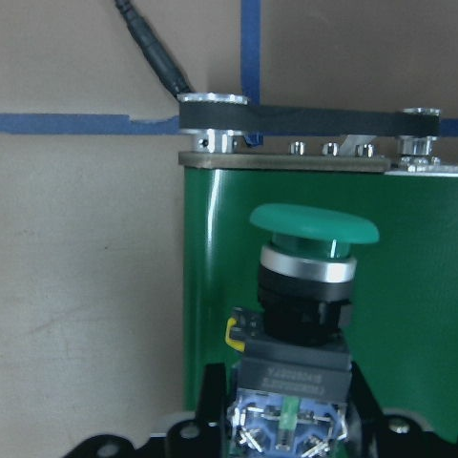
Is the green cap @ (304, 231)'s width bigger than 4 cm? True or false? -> false
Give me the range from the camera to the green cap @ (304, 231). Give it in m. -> approx. 0.136 m
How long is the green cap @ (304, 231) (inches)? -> approx. 1.6 in
